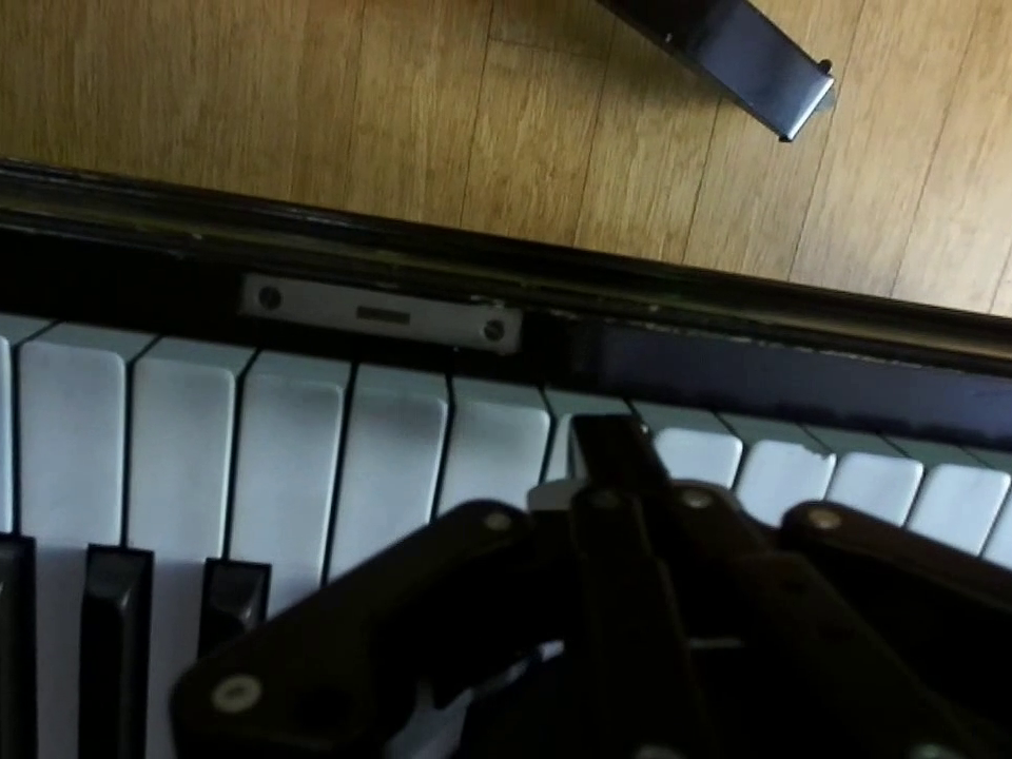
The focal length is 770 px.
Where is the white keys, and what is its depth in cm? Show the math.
Pixel: (385, 443)
Edges: (341, 470), (436, 487)
Size in pixels = sqrt((436 - 341)**2 + (487 - 470)**2) = 97 px
Actual size ~ 2.3 cm
Depth = focal length * actual size / size in pixels = 770 * 2.3 / 97 = 18.3 cm
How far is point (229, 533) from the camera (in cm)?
18.3
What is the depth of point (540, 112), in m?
0.860
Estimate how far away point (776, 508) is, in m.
0.190
